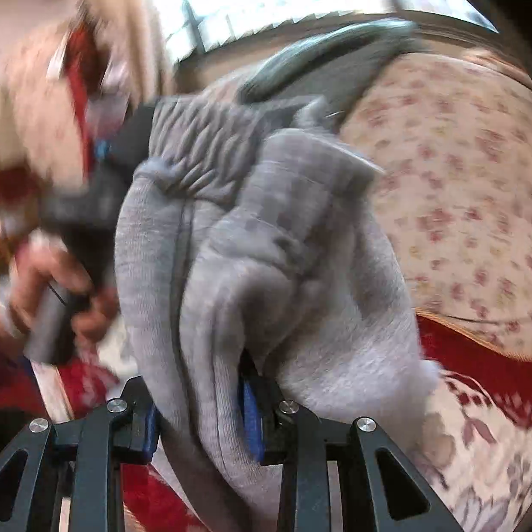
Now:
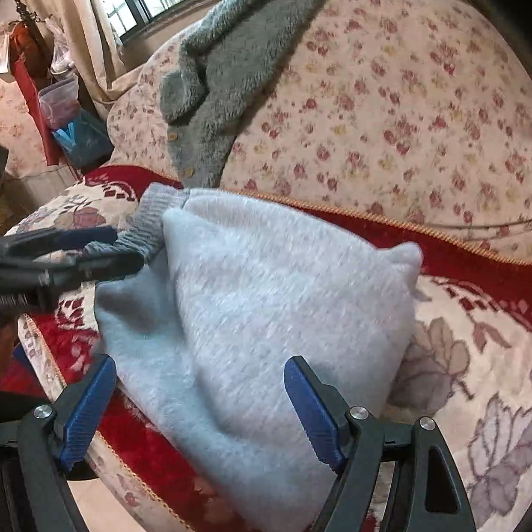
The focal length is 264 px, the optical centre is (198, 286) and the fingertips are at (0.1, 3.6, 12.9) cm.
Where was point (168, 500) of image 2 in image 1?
out of view
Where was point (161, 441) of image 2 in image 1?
[163, 489]
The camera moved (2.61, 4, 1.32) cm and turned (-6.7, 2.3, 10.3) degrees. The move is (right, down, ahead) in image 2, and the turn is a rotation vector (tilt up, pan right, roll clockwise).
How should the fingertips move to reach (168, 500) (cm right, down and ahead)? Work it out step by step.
In image 1: out of view, so can't triangulate
Depth ≈ 18.5 cm
Right of the camera ≈ -2.8 cm
Down from the camera ≈ 20.0 cm
From the fingertips = (right, down, depth) - fingertips = (-2.8, 20.0, 18.5) - (0.1, 3.6, 12.9) = (-2.9, 16.4, 5.6) cm
Between the fingers? no
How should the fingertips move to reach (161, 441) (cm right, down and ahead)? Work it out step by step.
In image 1: (163, 489)
Lens distortion: too large to triangulate
Depth ≈ 22.7 cm
Right of the camera ≈ -3.6 cm
Down from the camera ≈ 15.4 cm
From the fingertips = (right, down, depth) - fingertips = (-3.6, 15.4, 22.7) - (0.1, 3.6, 12.9) = (-3.7, 11.8, 9.8) cm
Between the fingers? no
